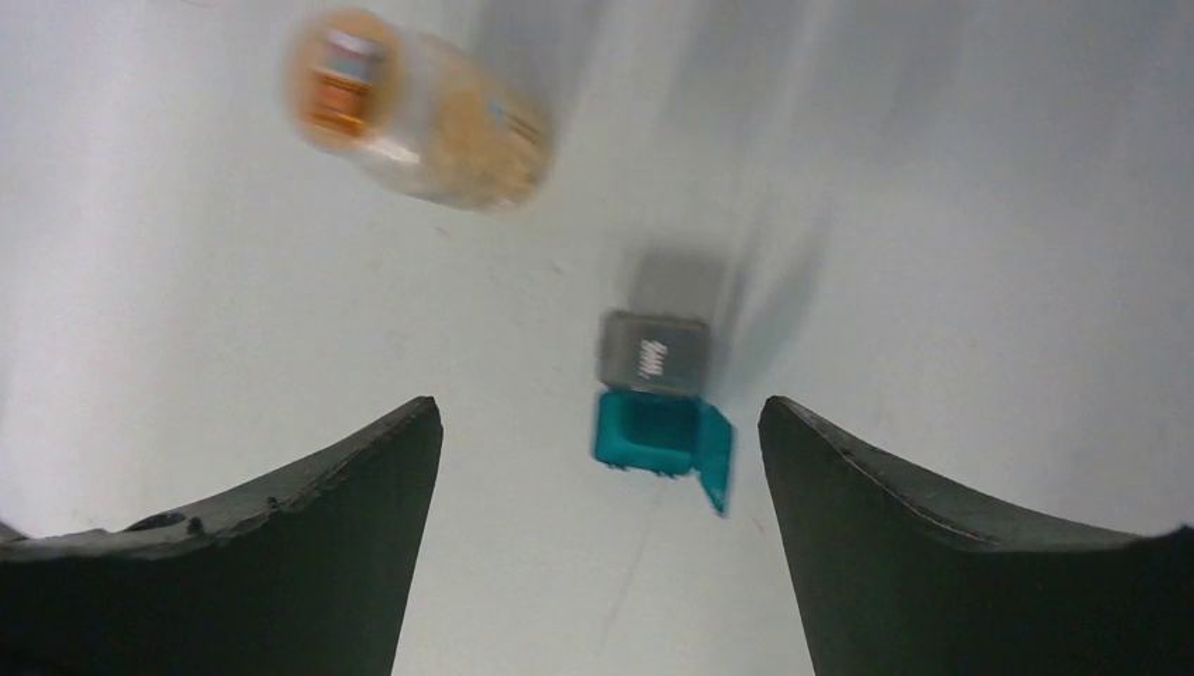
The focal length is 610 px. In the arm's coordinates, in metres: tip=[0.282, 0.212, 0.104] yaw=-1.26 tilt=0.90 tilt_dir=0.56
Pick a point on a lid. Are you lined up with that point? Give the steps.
Lid: at (714, 437)
Spot straight below the gripper: (659, 384)
Offset right in the picture ≈ 0.021 m
Offset up in the picture ≈ -0.016 m
Picture right, in the arm's axes = (cos(yaw), sin(yaw)) = (cos(-1.26), sin(-1.26)) = (0.306, -0.952)
Picture up, in the arm's axes = (-sin(yaw), cos(yaw)) = (0.952, 0.306)
Move = offset right * picture right + offset up * picture up = 0.021 * (0.306, -0.952) + (-0.016) * (0.952, 0.306) = (-0.009, -0.025) m
Target = tip + move = (0.282, 0.212) + (-0.009, -0.025) = (0.273, 0.187) m
Length of the move = sqrt((-0.009)^2 + (-0.025)^2) = 0.027 m
Lined up (within 0.02 m)? 0.027 >= 0.02, so no
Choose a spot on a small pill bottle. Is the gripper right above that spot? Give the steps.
Small pill bottle: at (396, 104)
Spot straight below the gripper: (659, 384)
Offset right in the picture ≈ -0.055 m
Offset up in the picture ≈ 0.078 m
Picture right, in the arm's axes = (cos(yaw), sin(yaw)) = (cos(-1.26), sin(-1.26)) = (0.306, -0.952)
Picture up, in the arm's axes = (-sin(yaw), cos(yaw)) = (0.952, 0.306)
Move = offset right * picture right + offset up * picture up = -0.055 * (0.306, -0.952) + 0.078 * (0.952, 0.306) = (0.057, 0.076) m
Target = tip + move = (0.282, 0.212) + (0.057, 0.076) = (0.339, 0.288) m
Length of the move = sqrt(0.057^2 + 0.076^2) = 0.095 m
Lined up (within 0.02 m)? 0.095 >= 0.02, so no
